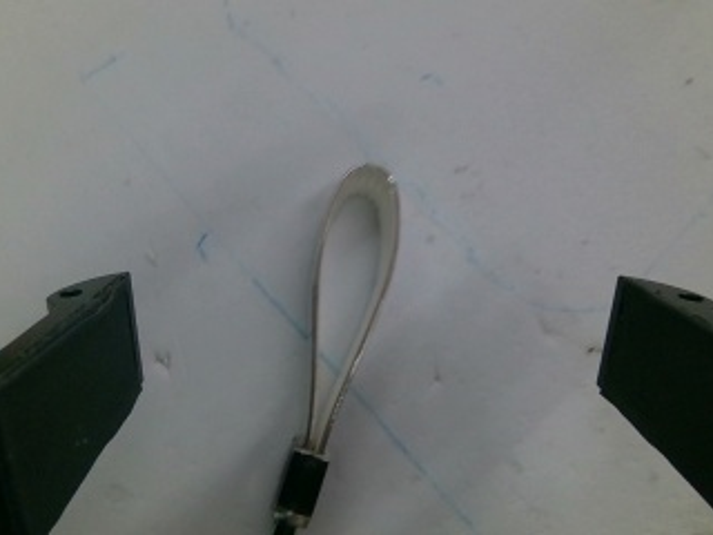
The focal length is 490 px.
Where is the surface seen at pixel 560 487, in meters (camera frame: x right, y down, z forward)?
(0.053, 0.058, 0.131)

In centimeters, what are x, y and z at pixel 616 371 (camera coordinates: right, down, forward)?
(5.0, 2.0, 9.7)

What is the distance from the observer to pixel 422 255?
14.4 centimetres

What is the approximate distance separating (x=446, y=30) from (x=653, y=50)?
7.7cm

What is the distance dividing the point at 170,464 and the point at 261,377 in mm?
31

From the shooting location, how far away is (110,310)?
0.080 metres

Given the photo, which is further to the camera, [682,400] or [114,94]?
[114,94]

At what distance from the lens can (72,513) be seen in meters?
0.111

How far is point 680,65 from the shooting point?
18.3 centimetres

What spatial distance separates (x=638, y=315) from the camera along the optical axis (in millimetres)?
91

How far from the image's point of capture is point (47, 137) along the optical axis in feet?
0.451

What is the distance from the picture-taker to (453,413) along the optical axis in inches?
5.19

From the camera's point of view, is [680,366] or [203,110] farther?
[203,110]

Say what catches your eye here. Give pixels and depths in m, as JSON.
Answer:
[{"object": "metal spoon", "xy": [355, 290], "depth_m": 0.137}, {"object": "white sheet", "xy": [72, 143], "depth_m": 0.138}]

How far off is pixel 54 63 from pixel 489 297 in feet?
0.500

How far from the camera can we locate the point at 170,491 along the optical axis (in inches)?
4.54

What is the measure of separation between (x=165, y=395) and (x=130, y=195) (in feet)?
0.192

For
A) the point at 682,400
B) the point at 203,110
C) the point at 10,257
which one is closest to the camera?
the point at 682,400
